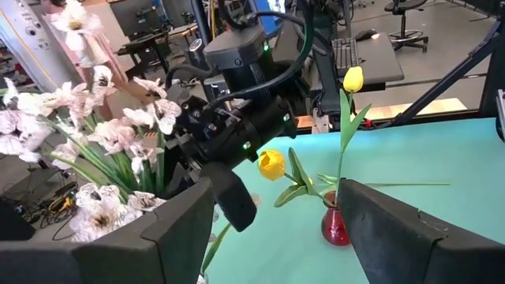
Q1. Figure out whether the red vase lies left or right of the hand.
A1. right

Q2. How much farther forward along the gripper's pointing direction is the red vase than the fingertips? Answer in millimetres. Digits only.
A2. 292

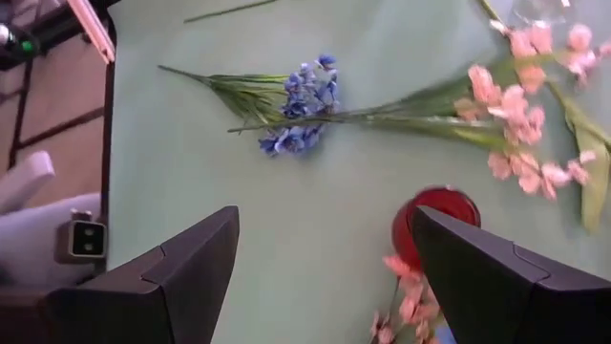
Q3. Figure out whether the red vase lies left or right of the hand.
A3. right

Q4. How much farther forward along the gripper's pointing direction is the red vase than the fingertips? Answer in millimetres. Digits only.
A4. 82

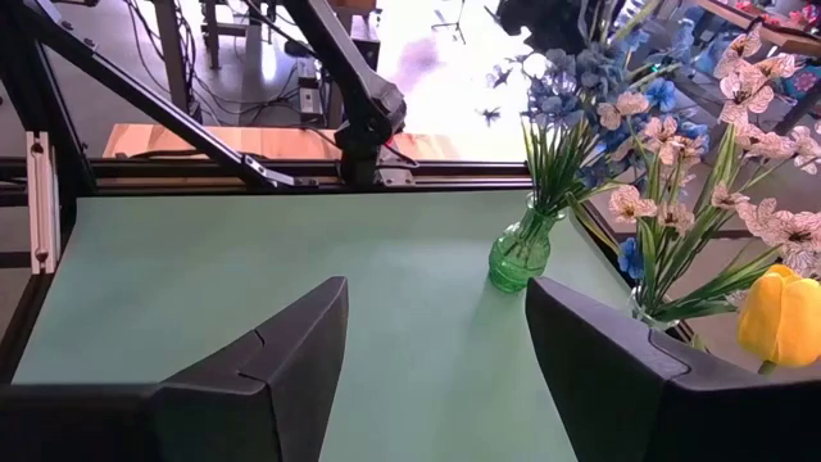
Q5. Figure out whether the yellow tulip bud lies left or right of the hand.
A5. right

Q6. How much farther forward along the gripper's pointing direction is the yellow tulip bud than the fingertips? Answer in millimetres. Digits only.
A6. 60

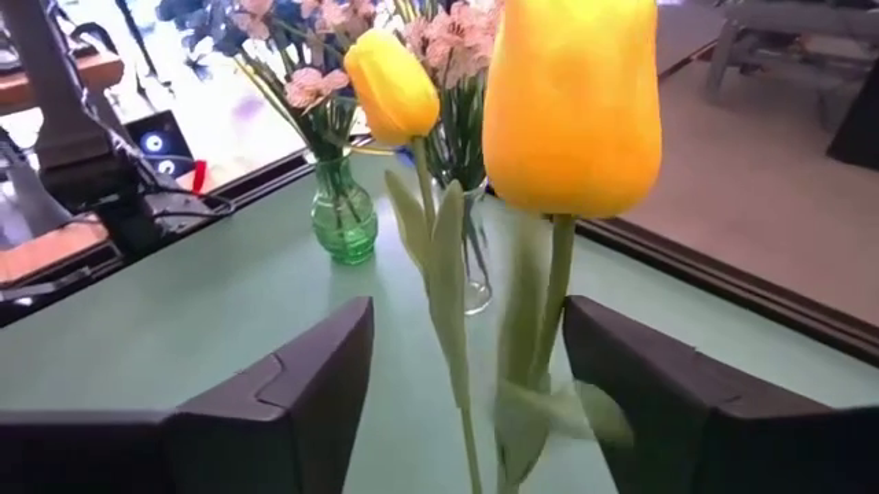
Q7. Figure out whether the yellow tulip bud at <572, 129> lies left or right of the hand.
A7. right

